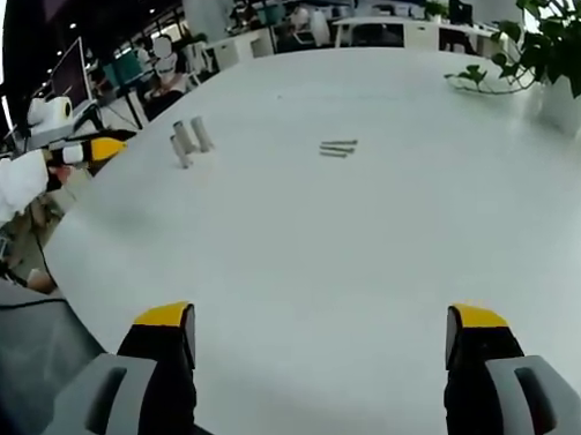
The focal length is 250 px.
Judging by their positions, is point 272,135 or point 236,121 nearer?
point 272,135

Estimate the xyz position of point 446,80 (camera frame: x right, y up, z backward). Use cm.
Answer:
(39.5, 34.8, -45.9)

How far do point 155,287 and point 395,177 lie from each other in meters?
0.310

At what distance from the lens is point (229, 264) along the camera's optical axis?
0.797 feet

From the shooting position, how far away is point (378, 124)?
36.1 cm

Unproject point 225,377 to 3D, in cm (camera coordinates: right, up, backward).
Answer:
(-5.5, -13.3, -16.6)

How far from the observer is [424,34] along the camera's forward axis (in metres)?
1.753

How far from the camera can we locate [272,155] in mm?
360

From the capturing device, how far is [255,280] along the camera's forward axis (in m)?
0.224

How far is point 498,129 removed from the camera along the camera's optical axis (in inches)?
11.45

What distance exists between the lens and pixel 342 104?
436mm

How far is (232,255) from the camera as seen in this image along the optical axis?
9.85 inches

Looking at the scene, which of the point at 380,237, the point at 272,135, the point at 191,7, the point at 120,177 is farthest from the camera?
the point at 191,7

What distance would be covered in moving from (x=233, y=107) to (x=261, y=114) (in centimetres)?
11.7

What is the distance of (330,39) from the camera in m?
3.444

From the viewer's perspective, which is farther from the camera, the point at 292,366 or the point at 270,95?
the point at 270,95

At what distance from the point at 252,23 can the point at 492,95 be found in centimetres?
431.9

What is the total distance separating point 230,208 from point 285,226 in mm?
84

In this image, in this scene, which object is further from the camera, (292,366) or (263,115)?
(263,115)

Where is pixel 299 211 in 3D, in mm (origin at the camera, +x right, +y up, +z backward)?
(10, 6, -271)

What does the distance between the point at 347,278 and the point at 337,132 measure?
249 millimetres

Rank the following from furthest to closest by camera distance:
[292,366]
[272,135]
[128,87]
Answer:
[128,87], [272,135], [292,366]

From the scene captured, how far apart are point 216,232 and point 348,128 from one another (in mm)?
256
